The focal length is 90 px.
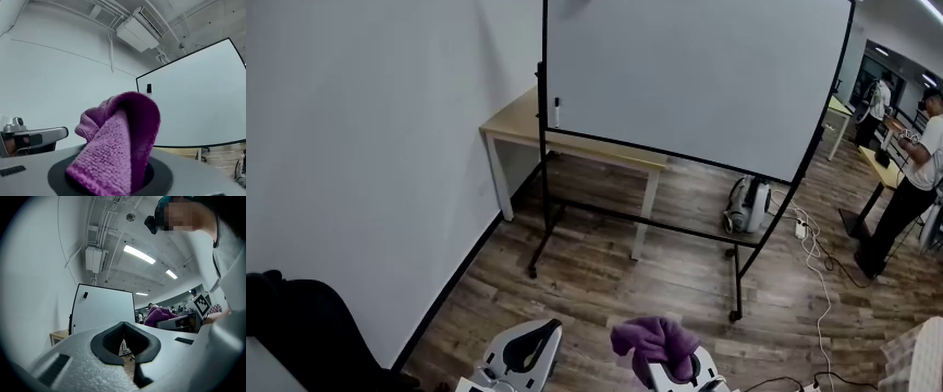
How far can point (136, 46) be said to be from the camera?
209.0 centimetres

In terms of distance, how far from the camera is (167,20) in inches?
73.88

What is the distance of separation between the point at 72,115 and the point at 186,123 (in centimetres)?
119.9

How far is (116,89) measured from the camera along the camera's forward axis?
1.592m

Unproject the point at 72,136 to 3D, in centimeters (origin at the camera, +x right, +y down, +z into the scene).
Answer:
(-56.6, 44.2, 91.1)

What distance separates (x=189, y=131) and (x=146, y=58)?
2.799 metres

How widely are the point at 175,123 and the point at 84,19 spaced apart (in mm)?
2454

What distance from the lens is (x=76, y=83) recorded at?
3.673 feet

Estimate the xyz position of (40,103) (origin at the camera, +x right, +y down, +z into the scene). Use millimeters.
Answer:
(-870, 66, 755)

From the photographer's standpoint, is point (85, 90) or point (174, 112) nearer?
point (174, 112)

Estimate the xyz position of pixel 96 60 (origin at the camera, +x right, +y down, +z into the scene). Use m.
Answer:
(-0.434, -0.637, 1.462)

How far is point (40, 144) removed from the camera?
118 mm

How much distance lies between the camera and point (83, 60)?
4.189 feet

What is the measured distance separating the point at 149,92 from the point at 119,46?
1.552 metres

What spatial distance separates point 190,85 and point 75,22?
2.112 m

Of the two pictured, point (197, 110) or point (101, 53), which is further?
point (101, 53)

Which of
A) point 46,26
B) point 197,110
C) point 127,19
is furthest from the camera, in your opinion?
point 127,19

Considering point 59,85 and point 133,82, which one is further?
point 133,82

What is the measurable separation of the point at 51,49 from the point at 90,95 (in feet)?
2.816

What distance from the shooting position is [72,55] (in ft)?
3.796

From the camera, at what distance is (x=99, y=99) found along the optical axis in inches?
51.08

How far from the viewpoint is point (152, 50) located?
2.833 m

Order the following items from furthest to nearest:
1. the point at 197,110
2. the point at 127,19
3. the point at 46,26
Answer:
the point at 127,19 > the point at 46,26 > the point at 197,110
